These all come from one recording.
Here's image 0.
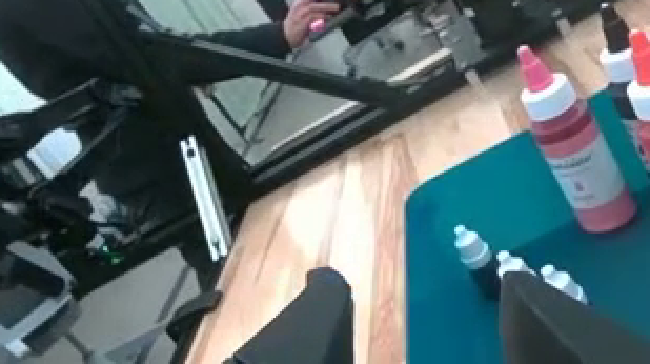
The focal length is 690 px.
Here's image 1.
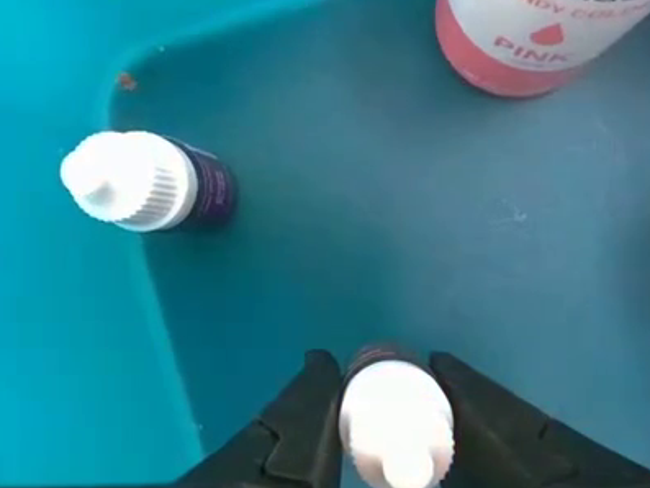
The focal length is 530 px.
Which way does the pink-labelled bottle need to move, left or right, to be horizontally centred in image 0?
Left
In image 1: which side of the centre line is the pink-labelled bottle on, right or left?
Right
